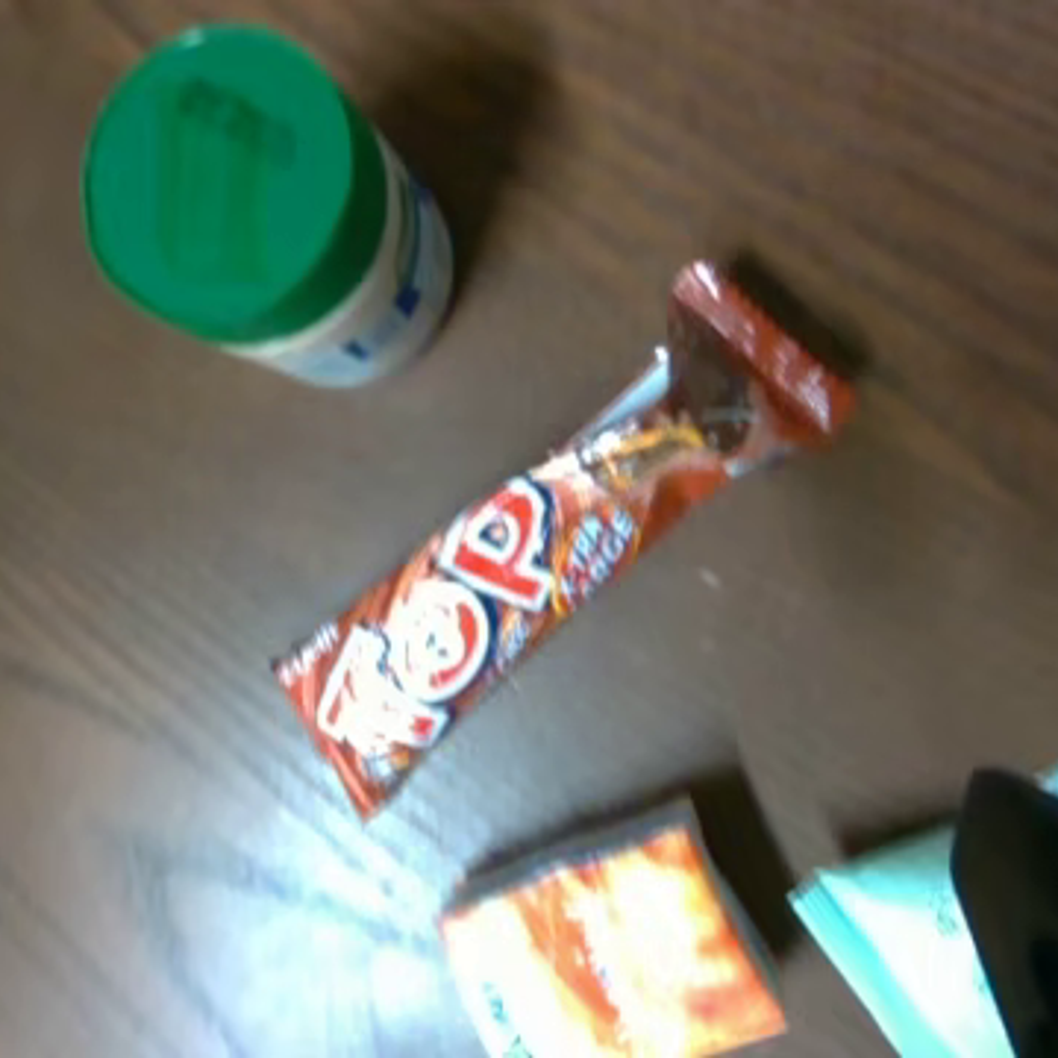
Operator: Which image direction, right or left, takes a centred tool away from the packet near column 739, row 401?
Robot: Left.
Operator: If the packet near column 739, row 401 swapped spots with whatever lies at the centre of the frame, would the packet near column 739, row 401 head right or left?
Robot: Left.
